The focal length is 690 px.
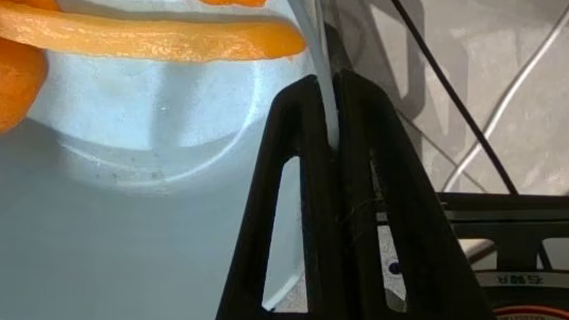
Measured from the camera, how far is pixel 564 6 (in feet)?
2.440

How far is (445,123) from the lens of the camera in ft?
2.797

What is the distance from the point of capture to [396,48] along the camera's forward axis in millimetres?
795

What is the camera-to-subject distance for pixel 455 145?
0.872 m

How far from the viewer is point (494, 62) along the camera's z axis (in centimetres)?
79.5
